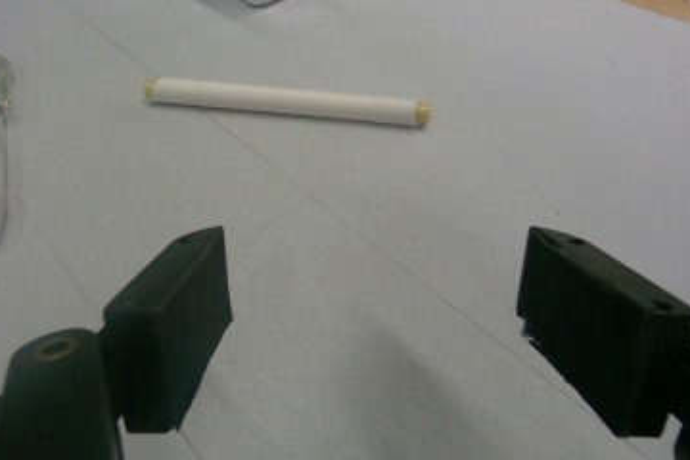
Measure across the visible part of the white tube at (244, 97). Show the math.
Real size ≈ 14.6 cm
Opposite edges: (144, 88), (431, 114)
Apparent size = √((431 - 144)² + (114 - 88)²) = 288 px
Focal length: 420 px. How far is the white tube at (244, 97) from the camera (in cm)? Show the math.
Distance = focal length × real size / apparent size = 420 × 14.6 / 288 = 21.3 cm
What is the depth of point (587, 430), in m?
0.127
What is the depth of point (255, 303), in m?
0.150
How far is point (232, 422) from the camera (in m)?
0.126
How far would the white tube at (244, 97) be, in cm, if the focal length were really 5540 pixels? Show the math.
Distance = focal length × real size / apparent size = 5540 × 14.6 / 288 = 280.8 cm
